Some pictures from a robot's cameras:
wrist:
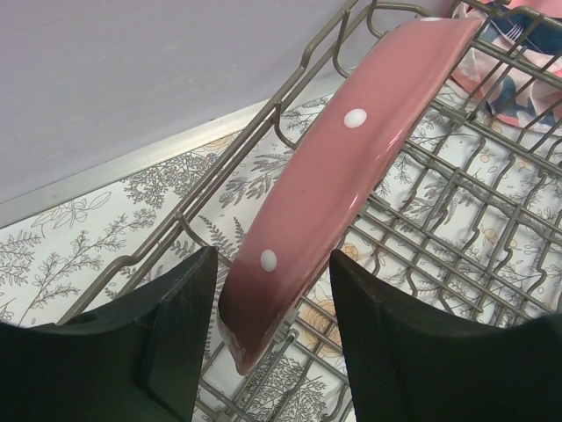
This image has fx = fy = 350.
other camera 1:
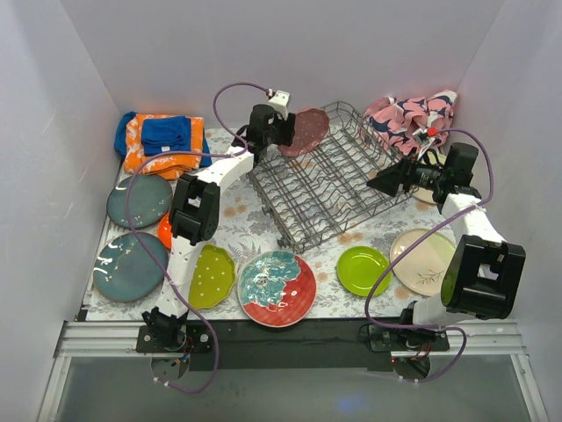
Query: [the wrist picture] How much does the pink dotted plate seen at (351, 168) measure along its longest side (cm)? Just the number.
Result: 12.9
